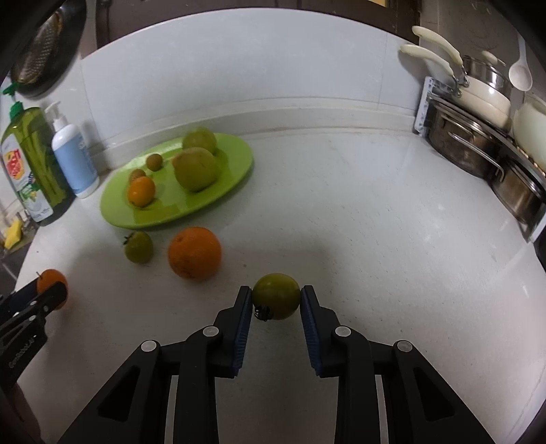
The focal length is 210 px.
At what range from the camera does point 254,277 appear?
6.33 inches

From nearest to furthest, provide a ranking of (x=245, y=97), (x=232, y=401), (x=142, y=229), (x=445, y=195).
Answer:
(x=232, y=401) → (x=142, y=229) → (x=445, y=195) → (x=245, y=97)

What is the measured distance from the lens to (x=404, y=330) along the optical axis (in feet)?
0.411

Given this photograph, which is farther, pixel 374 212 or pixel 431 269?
pixel 374 212

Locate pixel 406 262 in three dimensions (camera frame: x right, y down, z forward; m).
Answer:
(0.121, 0.025, 0.166)

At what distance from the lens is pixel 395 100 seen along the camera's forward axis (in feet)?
1.197

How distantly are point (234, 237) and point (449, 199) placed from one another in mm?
306

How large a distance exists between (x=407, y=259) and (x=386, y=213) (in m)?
0.063

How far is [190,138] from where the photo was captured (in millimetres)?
247

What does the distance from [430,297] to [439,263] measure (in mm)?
45

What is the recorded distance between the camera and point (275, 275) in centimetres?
12.0

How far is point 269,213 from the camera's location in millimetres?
209

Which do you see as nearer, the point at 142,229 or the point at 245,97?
the point at 142,229

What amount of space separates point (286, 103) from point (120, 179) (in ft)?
1.027

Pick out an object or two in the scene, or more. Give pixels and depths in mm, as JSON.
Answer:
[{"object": "green tomato", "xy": [275, 295], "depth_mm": 110}]

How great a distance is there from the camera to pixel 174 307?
14.2 centimetres

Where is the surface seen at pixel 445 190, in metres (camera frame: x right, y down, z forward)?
(0.271, -0.071, 0.249)

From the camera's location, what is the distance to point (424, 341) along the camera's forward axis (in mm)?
116
